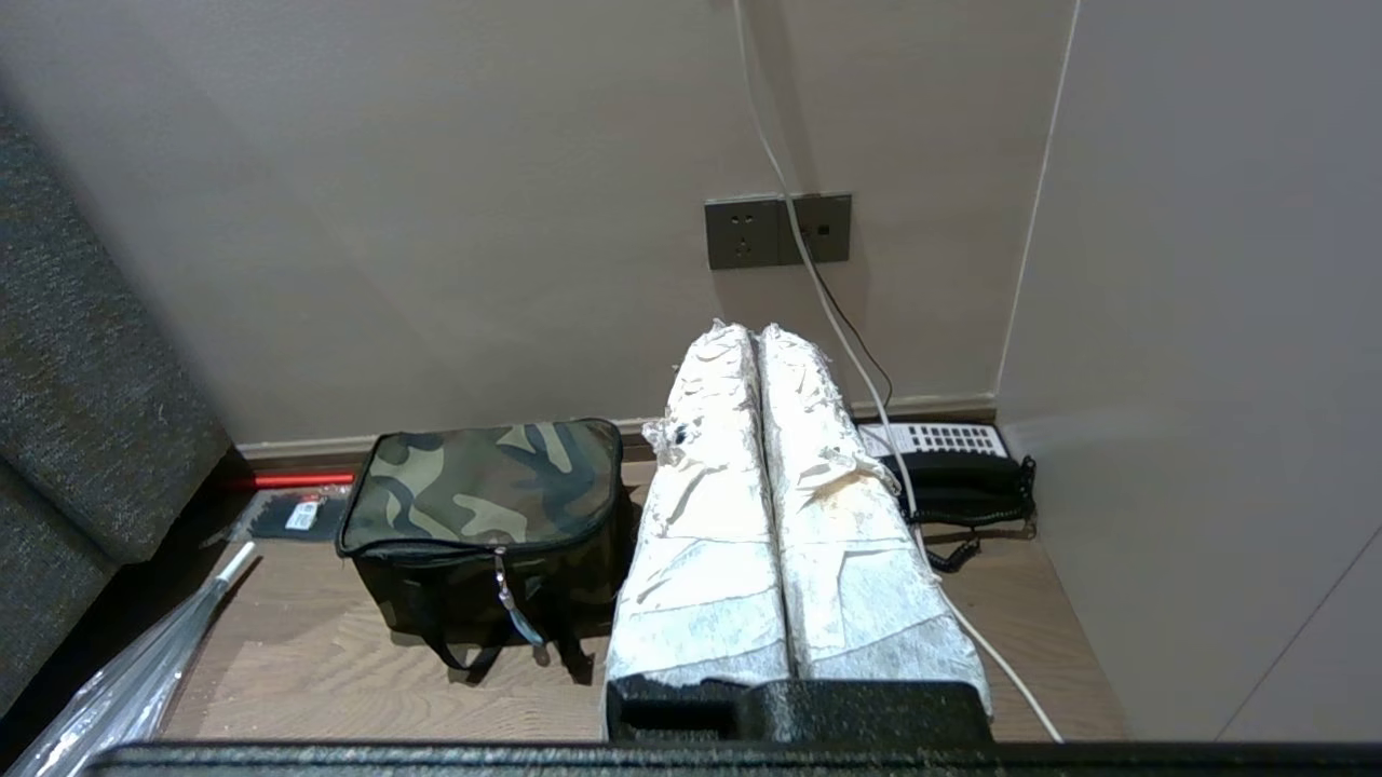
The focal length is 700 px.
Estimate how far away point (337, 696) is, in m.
0.809
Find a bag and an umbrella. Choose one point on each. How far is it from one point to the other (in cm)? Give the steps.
Bag: at (487, 535), depth ~ 76.7 cm
Umbrella: at (112, 713), depth ~ 77.9 cm
Offset in the image plane ~ 47.5 cm
Depth offset = 77.9 - 76.7 = 1.2 cm
Total distance = sqrt(offset in the image plane**2 + depth offset**2) = sqrt(47.5**2 + 1.2**2) = 47.5 cm
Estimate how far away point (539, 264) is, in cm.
87.3
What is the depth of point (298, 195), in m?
0.817
